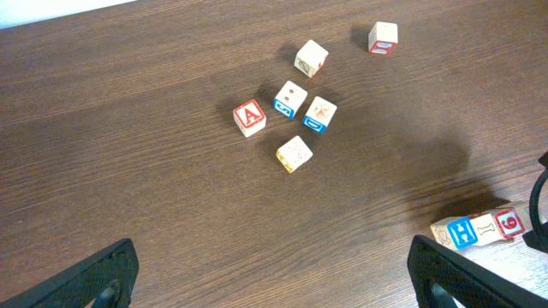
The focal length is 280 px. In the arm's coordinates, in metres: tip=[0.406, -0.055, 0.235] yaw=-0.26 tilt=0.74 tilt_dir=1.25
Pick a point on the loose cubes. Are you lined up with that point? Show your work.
Loose cubes: at (293, 152)
Spot straight below the gripper: (262, 240)
Offset right in the picture ≈ 0.034 m
Offset up in the picture ≈ 0.100 m
Picture right, in the arm's axes = (cos(yaw), sin(yaw)) = (cos(-0.26), sin(-0.26)) = (0.966, -0.257)
Picture up, in the arm's axes = (-sin(yaw), cos(yaw)) = (0.257, 0.966)
Move = offset right * picture right + offset up * picture up = 0.034 * (0.966, -0.257) + 0.100 * (0.257, 0.966) = (0.059, 0.088) m
Goal = tip + move = (0.406, -0.055) + (0.059, 0.088) = (0.465, 0.033) m
Length of the move = sqrt(0.059^2 + 0.088^2) = 0.106 m
Lined up (within 0.02 m)? 0.106 >= 0.02, so no
